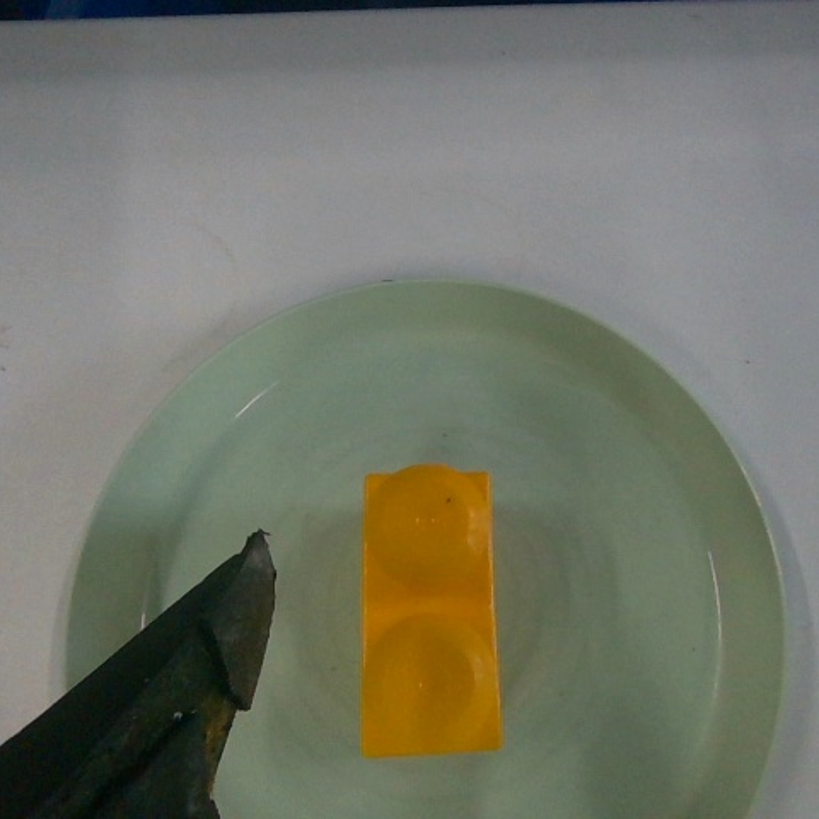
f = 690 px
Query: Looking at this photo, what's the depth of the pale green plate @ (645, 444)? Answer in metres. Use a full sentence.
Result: The camera is separated from the pale green plate @ (645, 444) by 0.200 m.
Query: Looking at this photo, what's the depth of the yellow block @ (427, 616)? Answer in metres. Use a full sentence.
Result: The camera is separated from the yellow block @ (427, 616) by 0.137 m.
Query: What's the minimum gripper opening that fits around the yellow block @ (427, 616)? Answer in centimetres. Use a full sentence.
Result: The width across the yellow block @ (427, 616) works out to 2.8 cm.
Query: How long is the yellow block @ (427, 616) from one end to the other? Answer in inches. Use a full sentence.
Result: The actual length of the yellow block @ (427, 616) is close to 2.2 in.
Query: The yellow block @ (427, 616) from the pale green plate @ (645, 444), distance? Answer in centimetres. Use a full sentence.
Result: Taking depth into account, the yellow block @ (427, 616) and the pale green plate @ (645, 444) are 9.1 cm apart.
